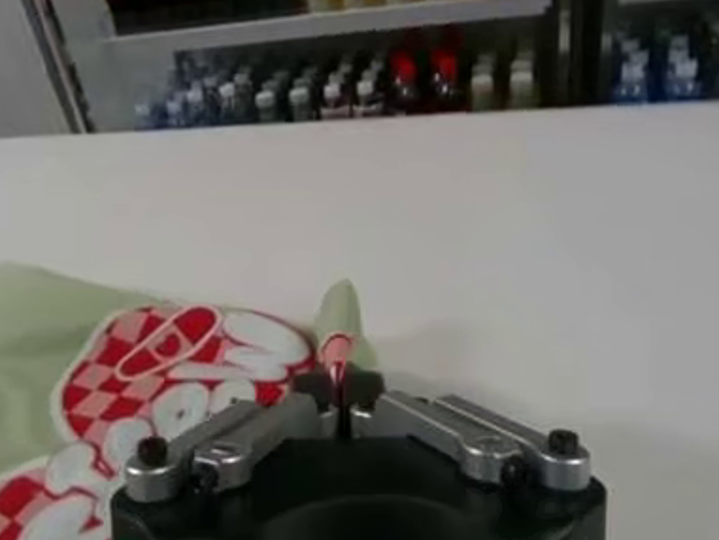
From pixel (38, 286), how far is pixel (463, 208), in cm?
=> 23.9 cm.
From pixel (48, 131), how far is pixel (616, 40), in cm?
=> 191.8 cm.
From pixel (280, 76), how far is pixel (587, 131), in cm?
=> 103.2 cm.
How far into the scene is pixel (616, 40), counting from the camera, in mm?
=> 1003 mm.
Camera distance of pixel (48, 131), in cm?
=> 215.9 cm.
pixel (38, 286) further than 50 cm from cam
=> No.
